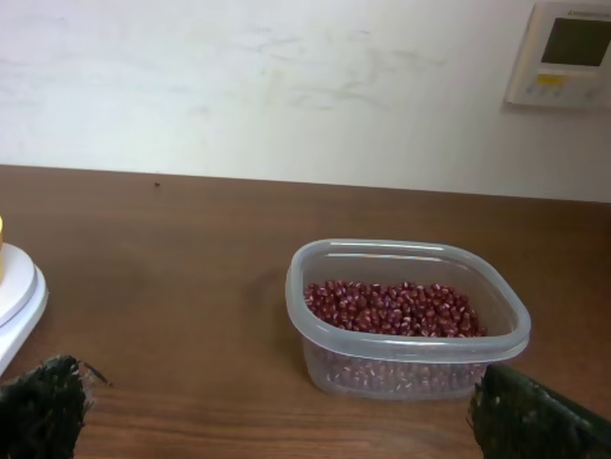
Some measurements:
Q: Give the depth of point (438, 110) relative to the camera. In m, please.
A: Approximately 0.587 m.
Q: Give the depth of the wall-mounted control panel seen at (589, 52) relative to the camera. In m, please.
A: Approximately 0.546 m.
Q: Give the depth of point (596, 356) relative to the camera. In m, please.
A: Approximately 0.366 m.
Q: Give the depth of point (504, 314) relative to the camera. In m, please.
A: Approximately 0.295 m.
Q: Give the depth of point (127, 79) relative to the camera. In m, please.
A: Approximately 0.541 m.
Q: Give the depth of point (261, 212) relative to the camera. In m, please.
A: Approximately 0.535 m.
